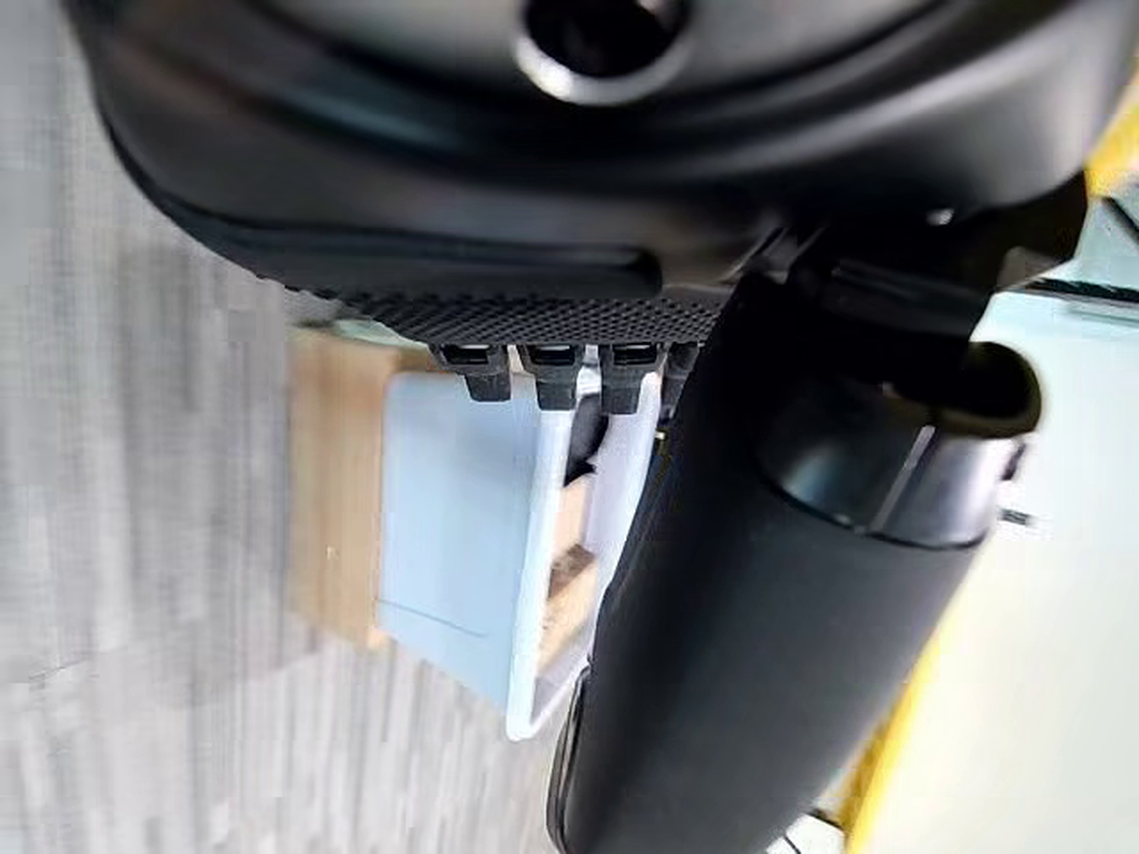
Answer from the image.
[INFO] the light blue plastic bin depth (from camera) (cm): 74.0
